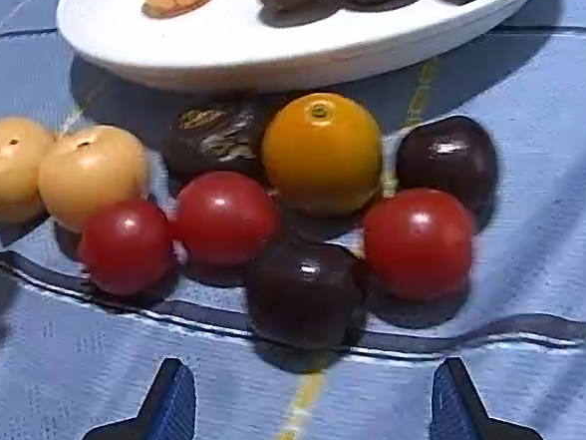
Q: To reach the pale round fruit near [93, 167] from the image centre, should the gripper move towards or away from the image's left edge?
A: towards
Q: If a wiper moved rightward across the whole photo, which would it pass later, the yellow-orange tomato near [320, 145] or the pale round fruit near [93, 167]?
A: the yellow-orange tomato
